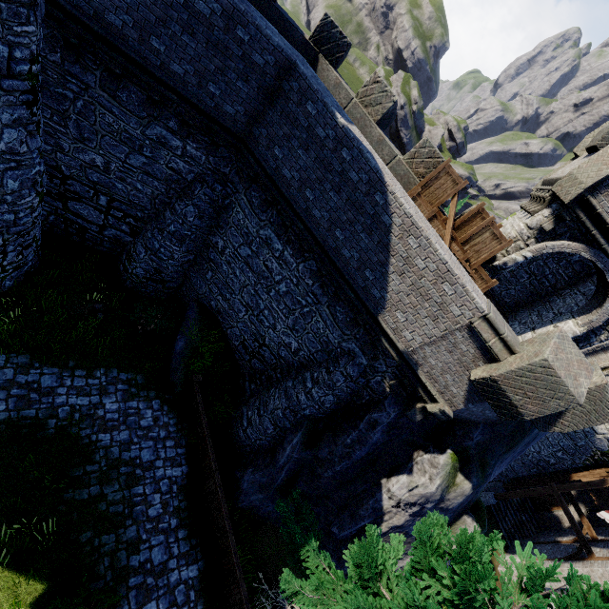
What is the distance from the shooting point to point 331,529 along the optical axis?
11.1 metres

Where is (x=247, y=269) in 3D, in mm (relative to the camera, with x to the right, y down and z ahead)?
(-2193, -1346, 11797)

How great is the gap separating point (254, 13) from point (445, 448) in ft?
46.3

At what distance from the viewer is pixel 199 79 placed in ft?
26.9

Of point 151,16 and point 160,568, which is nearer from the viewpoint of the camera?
point 151,16

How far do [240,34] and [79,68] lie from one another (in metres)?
4.56

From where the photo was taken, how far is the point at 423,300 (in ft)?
27.5

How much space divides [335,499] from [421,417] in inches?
188

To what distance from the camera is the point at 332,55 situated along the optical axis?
37.3ft

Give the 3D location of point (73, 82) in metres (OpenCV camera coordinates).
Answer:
(-6.42, -6.19, 8.48)

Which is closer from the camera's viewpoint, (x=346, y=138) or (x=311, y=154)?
(x=346, y=138)

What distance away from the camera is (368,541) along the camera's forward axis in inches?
270

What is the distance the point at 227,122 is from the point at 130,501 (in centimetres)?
1174

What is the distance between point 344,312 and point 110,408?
863 cm

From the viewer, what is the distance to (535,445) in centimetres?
2189

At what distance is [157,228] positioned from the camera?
11.7 m

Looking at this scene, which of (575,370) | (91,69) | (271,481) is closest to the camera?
(575,370)

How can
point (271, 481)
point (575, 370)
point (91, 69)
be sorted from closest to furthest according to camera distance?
point (575, 370) < point (91, 69) < point (271, 481)

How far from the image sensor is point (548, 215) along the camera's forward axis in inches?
399

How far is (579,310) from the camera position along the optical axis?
1121cm

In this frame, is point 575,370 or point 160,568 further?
point 160,568

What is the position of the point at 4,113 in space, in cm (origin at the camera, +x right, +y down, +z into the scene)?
(-650, -413, 660)

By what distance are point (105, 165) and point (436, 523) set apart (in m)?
14.2
